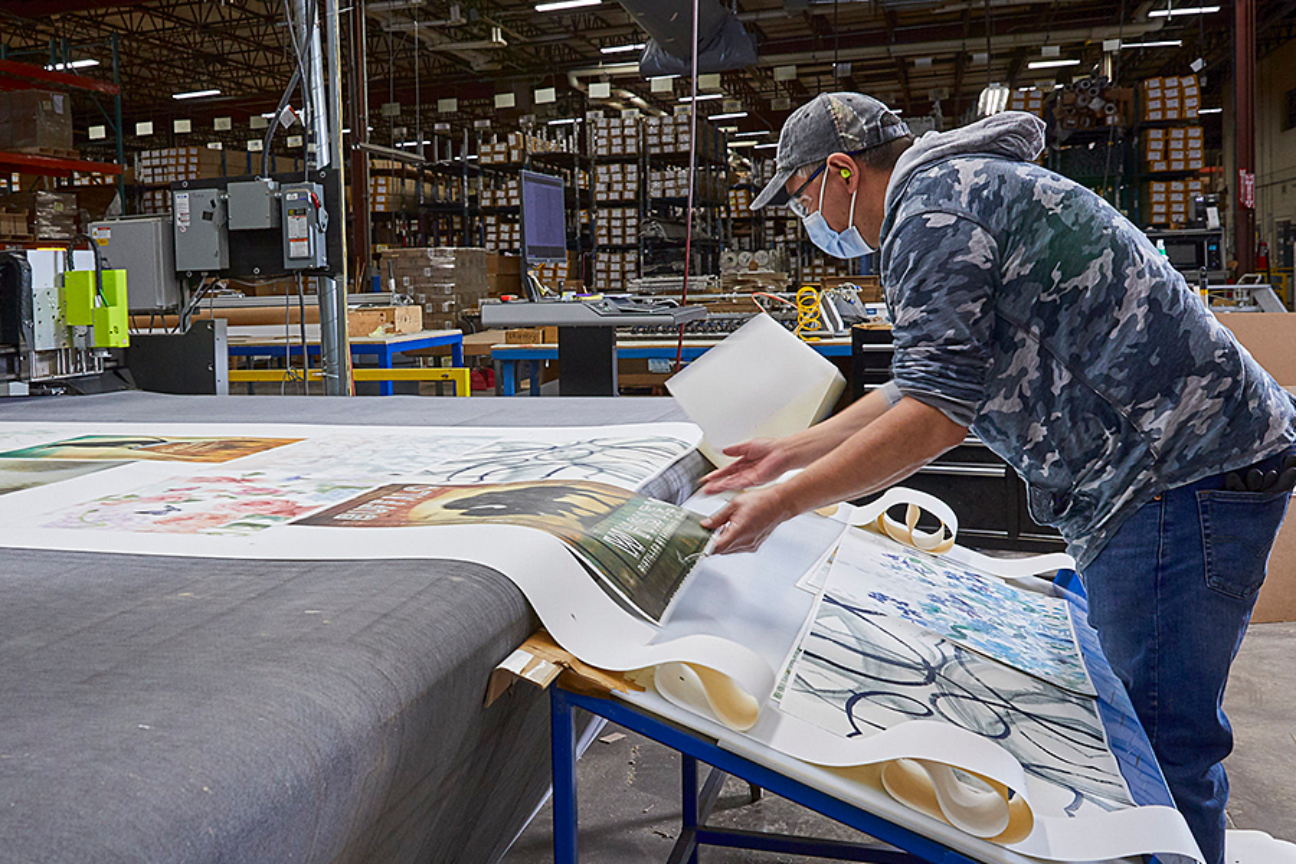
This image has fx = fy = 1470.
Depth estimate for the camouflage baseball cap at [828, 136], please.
Somewhere near 2.552 m.

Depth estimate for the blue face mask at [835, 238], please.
Somewhere near 2.721 m.

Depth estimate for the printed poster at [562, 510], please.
Somewhere near 2.163 m.

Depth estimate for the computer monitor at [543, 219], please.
Somewhere near 4.805 m.

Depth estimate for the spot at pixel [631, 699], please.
Somewhere near 1.910 m.

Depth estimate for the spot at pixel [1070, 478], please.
Somewhere near 2.394 m.

